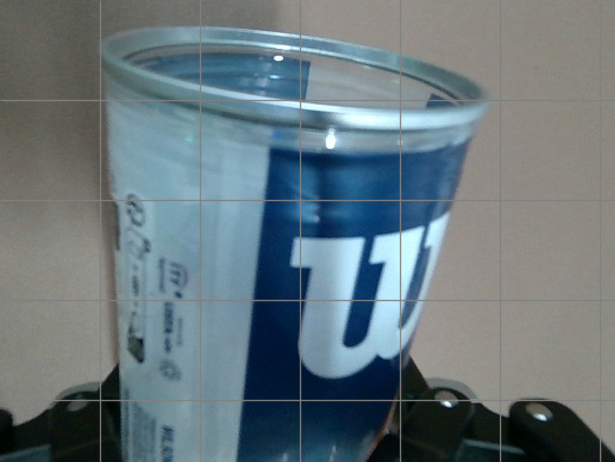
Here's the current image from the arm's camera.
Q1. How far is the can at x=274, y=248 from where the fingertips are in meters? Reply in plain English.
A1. I estimate 0.094 m.

